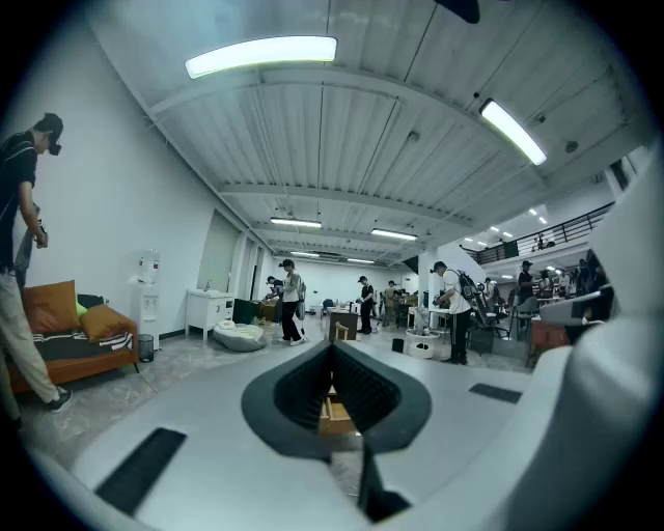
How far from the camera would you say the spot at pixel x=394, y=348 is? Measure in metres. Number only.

2.63

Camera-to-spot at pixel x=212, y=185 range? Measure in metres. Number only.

2.22

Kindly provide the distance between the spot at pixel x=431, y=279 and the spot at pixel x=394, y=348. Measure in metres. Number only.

2.72

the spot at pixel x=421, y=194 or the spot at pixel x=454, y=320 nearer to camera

spot at pixel x=454, y=320

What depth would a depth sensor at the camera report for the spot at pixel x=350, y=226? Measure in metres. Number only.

4.17

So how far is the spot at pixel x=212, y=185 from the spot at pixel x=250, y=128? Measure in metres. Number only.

1.41

